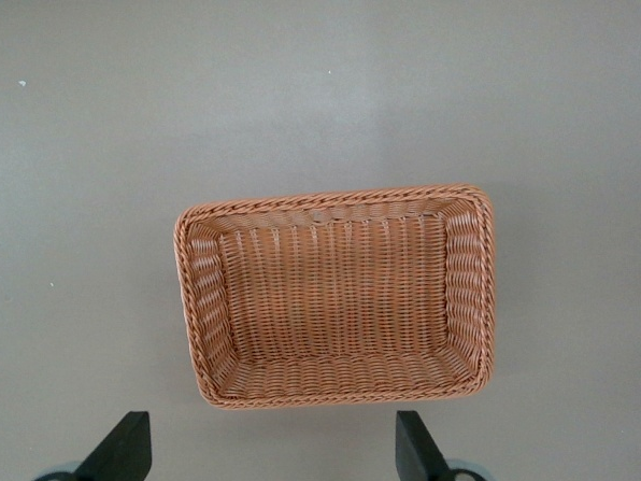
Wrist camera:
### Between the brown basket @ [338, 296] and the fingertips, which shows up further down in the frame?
The fingertips are further down in the frame.

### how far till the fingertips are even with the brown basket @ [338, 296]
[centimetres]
I'd say 34.6 centimetres.

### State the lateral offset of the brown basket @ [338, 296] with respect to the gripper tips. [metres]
Close to 0.056 metres to the right.

